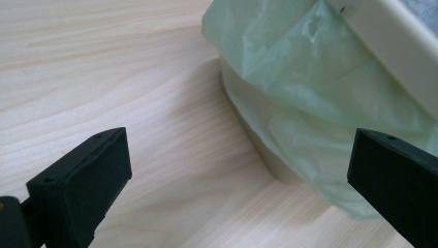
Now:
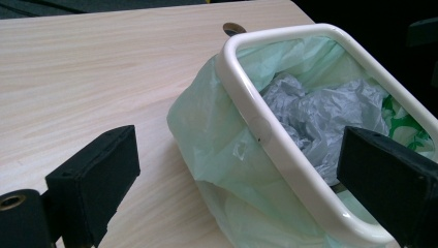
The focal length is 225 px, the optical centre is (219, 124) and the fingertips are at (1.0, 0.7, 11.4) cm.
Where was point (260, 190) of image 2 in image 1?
[327, 90]
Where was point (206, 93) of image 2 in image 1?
out of view
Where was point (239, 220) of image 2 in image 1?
[291, 132]
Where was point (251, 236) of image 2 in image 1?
[309, 145]
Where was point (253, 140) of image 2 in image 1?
[331, 13]
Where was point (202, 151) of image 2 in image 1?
[253, 45]
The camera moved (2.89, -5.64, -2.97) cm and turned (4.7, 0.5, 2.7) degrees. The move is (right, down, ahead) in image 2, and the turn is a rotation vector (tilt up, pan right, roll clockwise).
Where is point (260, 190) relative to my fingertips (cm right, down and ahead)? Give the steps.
In image 1: (327, 90)
Lens distortion: small
Corrected for the turn = (327, 90) rotated by (-4.7, -0.5, -2.7) degrees = (322, 104)
Parallax in y = 104 − 190 = -86 px
Pixels from centre = 104 − 124 = -20 px
Depth = (focal length × move down − pixels from centre × move ahead) ÷ parallax = (225 × (-5.64) − (-20) × (-2.97)) ÷ (-86) = (-1269 − 59.4) ÷ (-86) = -1328.4 ÷ (-86) = 15.4 cm
Right of the camera = (x − centre x) × depth ÷ focal length = (260 − 219) × 15.4 ÷ 225 = 2.8 cm
Down from the camera = (y − centre y) × depth ÷ focal length = (190 − 124) × 15.4 ÷ 225 = 4.5 cm
Offset = (right, down, depth) − fingertips = (2.8, 4.5, 15.4) − (1.0, 0.7, 11.4) = (1.8, 3.8, 4.0) cm
Would closing now pinch that exact spot? no
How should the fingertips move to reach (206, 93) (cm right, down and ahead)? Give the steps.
In image 1: out of view, so can't triangulate
Depth by eye ≈ 15.7 cm
Right of the camera = (x − centre x) × depth ÷ focal length = (206 − 219) × 15.7 ÷ 225 = -0.9 cm
Down from the camera = (y − centre y) × depth ÷ focal length = (93 − 124) × 15.7 ÷ 225 = -2.2 cm
Offset = (right, down, depth) − fingertips = (-0.9, -2.2, 15.7) − (1.0, 0.7, 11.4) = (-1.9, -2.9, 4.3) cm
Would closing now pinch that exact spot? no
